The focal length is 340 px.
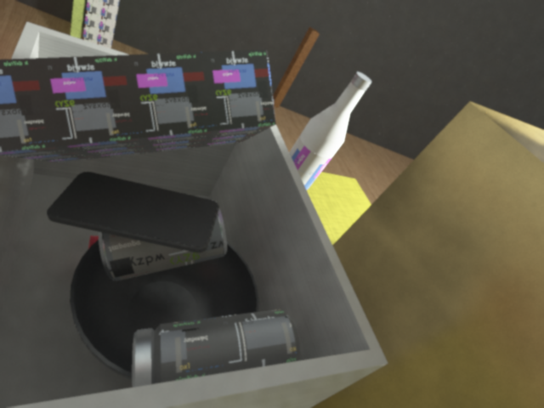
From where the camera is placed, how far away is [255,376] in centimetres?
21.9

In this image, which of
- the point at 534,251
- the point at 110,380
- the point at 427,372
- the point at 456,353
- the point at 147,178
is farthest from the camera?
the point at 147,178

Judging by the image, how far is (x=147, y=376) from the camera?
0.246 metres

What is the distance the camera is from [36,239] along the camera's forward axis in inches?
17.03

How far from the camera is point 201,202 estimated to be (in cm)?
35.1

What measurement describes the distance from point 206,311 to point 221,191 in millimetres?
233

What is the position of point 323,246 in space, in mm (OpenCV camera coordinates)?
(53, 43, 344)

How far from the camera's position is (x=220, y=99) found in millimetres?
277

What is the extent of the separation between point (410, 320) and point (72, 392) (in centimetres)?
35.2

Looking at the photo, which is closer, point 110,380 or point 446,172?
point 446,172

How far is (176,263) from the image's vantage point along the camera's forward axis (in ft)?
1.158

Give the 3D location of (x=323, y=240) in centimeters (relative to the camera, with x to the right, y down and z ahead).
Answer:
(5.3, 3.8, 34.9)

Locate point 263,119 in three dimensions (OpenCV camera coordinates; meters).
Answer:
(-0.008, -0.073, 0.288)

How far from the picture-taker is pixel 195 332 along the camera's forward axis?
0.270 metres

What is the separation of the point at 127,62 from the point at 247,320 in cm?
22.9

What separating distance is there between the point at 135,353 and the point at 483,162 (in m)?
0.315

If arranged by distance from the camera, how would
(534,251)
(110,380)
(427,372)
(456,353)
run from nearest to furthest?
(534,251) → (456,353) → (427,372) → (110,380)

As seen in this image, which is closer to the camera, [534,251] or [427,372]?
[534,251]

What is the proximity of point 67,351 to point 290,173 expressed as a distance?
1.045ft

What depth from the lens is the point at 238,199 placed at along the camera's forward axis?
0.527 m

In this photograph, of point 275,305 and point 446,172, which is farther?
point 275,305

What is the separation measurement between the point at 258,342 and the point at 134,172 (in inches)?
15.04

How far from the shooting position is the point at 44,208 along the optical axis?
0.466 meters
